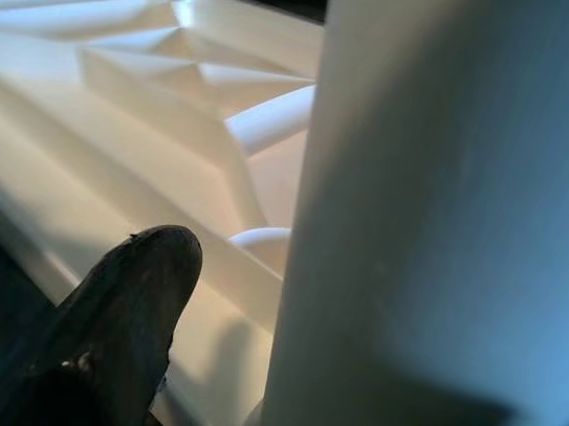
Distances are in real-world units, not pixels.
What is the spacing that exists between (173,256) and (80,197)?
13.9 centimetres

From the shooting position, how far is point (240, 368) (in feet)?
0.433

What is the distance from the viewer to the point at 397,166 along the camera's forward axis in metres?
0.042

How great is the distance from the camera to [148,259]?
0.078m

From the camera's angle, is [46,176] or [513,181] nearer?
[513,181]

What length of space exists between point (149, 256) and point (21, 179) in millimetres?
168

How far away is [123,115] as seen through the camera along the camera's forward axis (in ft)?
0.915

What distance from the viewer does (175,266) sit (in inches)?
3.46

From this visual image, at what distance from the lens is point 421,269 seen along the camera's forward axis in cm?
4.6

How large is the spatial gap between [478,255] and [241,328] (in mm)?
113

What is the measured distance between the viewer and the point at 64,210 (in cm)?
19.4

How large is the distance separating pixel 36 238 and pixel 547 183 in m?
0.189

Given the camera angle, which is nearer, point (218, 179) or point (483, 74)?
point (483, 74)

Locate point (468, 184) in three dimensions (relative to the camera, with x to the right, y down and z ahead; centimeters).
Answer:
(1.7, -0.3, 4.0)

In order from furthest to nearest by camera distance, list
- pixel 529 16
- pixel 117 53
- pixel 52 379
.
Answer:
pixel 117 53 → pixel 52 379 → pixel 529 16

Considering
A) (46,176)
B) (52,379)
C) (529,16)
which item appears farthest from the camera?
(46,176)

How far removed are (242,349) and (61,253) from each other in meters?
0.088

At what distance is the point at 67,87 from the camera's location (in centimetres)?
29.8

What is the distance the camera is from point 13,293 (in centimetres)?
17.4

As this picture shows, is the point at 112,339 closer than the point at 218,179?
Yes

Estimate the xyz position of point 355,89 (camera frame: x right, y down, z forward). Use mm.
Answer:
(7, -13, 43)

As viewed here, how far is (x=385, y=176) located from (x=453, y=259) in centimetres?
1.1

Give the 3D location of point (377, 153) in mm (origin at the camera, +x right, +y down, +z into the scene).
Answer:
(9, -6, 43)
